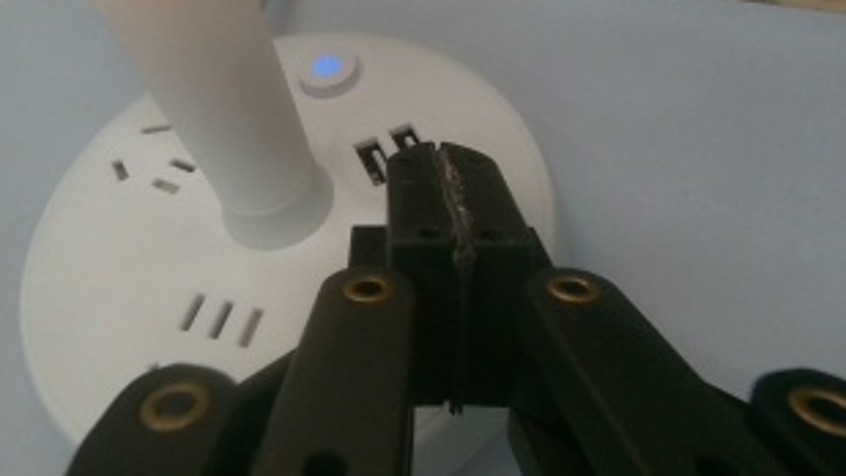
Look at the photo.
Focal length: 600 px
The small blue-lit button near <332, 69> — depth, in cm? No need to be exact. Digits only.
15

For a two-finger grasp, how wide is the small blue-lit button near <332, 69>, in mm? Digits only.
15

